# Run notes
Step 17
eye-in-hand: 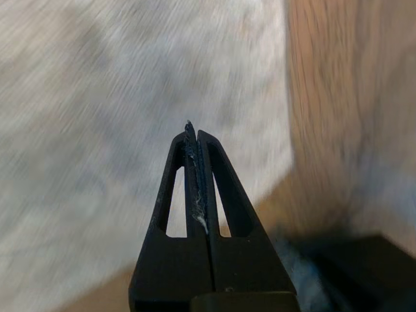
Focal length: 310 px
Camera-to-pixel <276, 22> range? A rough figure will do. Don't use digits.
Thirty-three centimetres.

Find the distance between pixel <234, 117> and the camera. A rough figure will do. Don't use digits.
Thirty-six centimetres.

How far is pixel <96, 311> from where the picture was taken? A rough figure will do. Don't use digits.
Forty-two centimetres.

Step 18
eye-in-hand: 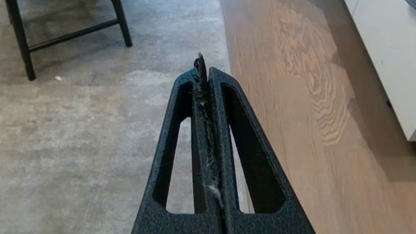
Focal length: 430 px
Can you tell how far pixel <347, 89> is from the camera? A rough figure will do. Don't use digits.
One hundred fifty-six centimetres.

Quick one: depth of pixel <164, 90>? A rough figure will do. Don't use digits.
One hundred forty-nine centimetres.

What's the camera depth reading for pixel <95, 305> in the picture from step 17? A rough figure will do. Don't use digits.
Forty-two centimetres.

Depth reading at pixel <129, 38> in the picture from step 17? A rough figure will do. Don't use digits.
Twenty-six centimetres.

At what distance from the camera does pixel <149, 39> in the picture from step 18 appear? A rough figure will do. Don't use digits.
One hundred seventy centimetres.

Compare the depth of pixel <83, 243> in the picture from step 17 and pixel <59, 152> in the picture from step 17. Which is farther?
Pixel <83, 243> in the picture from step 17.

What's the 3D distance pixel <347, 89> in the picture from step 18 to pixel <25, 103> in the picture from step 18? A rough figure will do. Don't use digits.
One hundred fifteen centimetres.

